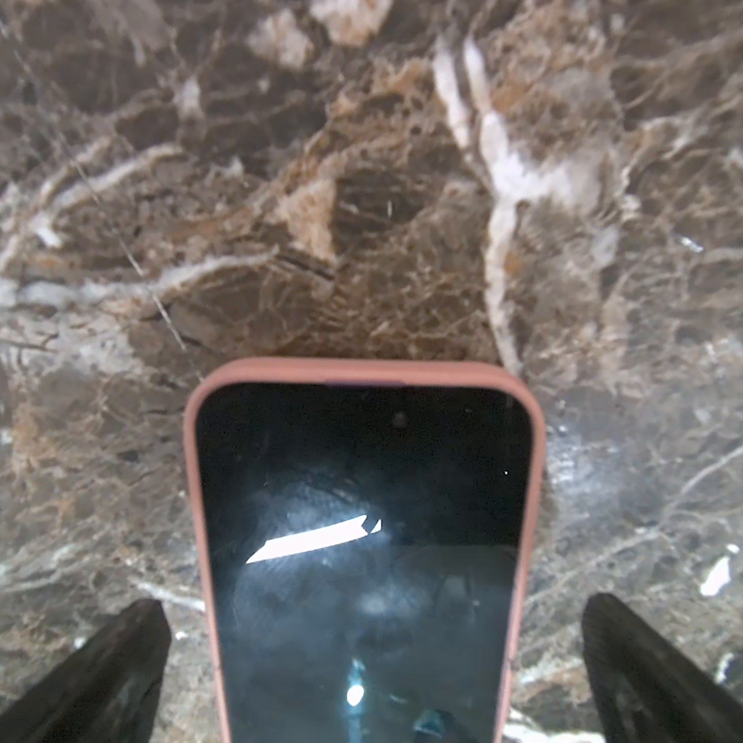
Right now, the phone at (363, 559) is 0.5 inches from the gripper tips.
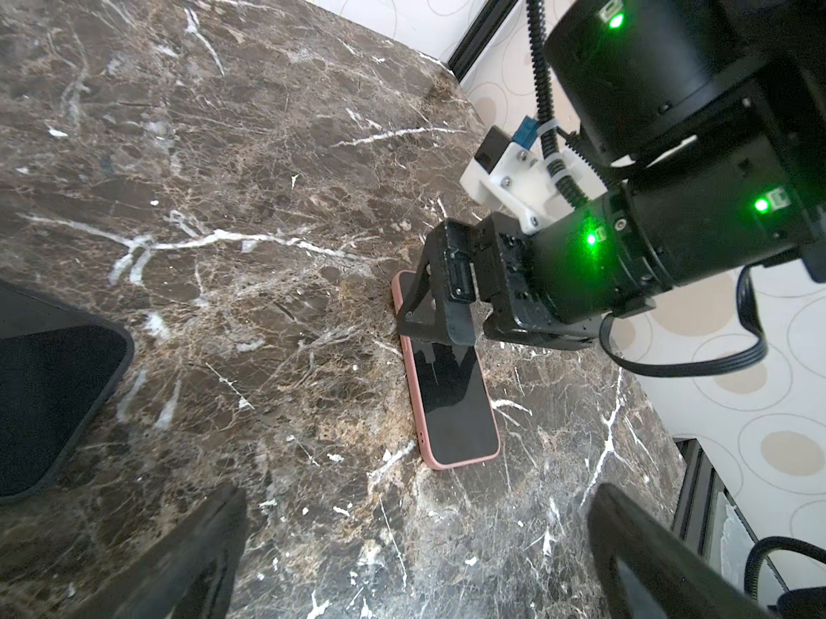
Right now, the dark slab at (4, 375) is 6.8 inches from the gripper tips.
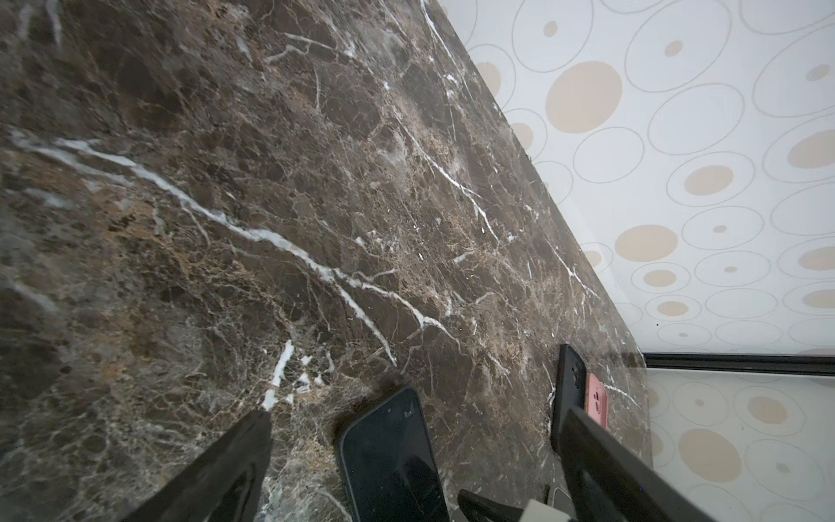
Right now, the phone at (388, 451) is 5.7 inches from the gripper tips.
